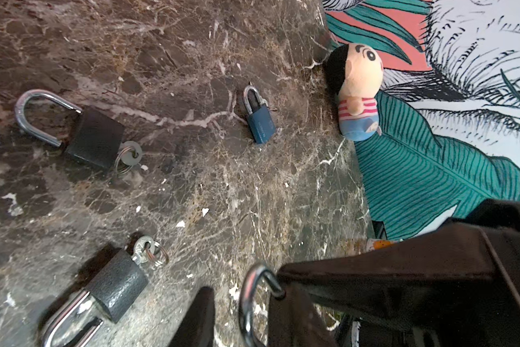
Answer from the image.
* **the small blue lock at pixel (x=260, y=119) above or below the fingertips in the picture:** Above.
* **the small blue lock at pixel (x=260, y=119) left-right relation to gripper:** Right.
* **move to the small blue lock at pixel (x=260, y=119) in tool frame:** 1.8 cm to the right, 3.6 cm down, 23.6 cm forward.
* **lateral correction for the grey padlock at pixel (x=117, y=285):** Left.
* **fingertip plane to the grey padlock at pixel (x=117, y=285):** 5.6 cm.
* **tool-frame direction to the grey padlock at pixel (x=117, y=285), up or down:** Down.
